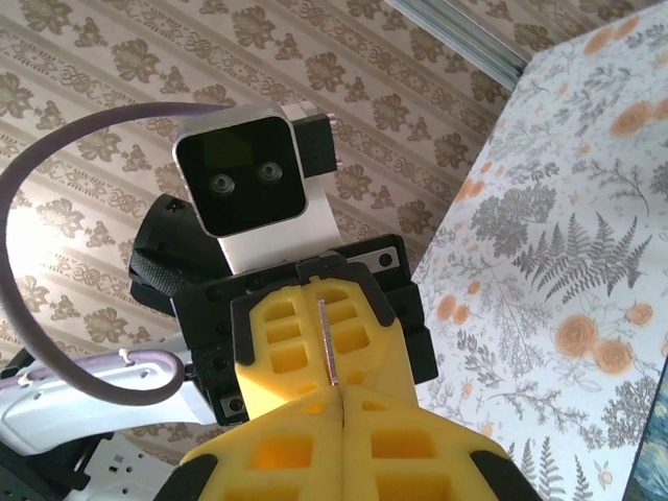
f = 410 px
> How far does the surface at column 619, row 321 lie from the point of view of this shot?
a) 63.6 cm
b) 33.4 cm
b)
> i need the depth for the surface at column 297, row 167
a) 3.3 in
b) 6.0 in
b)
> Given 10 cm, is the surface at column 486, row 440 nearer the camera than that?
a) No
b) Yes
b)
